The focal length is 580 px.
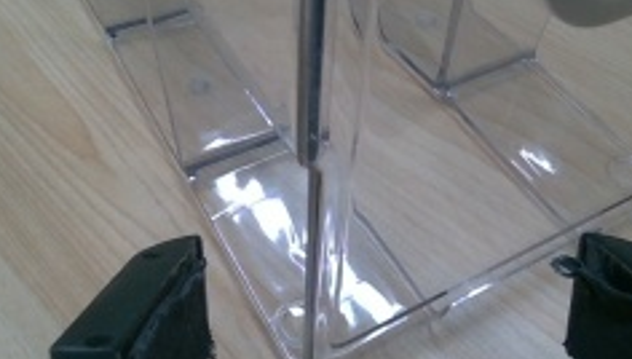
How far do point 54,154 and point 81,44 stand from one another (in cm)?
5.7

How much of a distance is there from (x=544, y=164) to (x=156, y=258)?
15.0 cm

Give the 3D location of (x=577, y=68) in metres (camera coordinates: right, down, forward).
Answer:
(0.105, -0.044, 0.232)

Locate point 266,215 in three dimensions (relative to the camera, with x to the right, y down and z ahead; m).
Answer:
(-0.015, 0.011, 0.177)

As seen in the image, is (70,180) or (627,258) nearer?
(627,258)

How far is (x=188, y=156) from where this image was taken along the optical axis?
0.191 meters

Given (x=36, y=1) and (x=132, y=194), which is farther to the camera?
(x=36, y=1)

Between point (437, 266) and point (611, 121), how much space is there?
0.098 metres

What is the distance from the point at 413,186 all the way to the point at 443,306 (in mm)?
44

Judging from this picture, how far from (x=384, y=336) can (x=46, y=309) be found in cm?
8.9

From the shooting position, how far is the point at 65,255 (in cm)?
16.5

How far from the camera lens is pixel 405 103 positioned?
0.214 metres

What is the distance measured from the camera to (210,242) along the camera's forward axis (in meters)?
0.169

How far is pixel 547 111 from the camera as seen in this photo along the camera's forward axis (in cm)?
21.5

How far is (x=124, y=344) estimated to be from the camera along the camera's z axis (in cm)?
6.5

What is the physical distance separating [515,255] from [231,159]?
94mm

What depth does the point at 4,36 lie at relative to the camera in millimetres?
228

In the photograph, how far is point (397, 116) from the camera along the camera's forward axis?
20.8 cm

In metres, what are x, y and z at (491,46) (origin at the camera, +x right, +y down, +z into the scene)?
(0.072, -0.054, 0.239)

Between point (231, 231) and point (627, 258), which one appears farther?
point (231, 231)

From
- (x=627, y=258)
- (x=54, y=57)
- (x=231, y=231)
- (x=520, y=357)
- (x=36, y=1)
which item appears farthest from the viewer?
(x=36, y=1)

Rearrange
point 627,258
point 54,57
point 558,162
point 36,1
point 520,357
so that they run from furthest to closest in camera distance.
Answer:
point 36,1 > point 54,57 > point 558,162 > point 520,357 > point 627,258

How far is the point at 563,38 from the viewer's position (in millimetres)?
245
